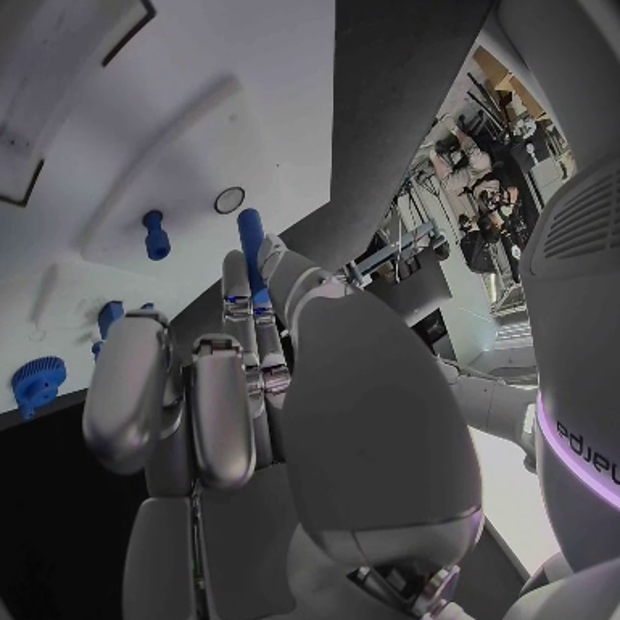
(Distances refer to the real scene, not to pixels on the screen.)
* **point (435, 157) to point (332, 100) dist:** 3084 mm
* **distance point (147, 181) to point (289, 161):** 96 mm
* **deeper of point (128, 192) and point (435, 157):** point (435, 157)
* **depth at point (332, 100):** 115 mm
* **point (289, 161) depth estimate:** 146 mm
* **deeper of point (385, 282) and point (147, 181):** point (385, 282)
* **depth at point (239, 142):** 106 mm
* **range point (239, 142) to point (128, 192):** 63 mm
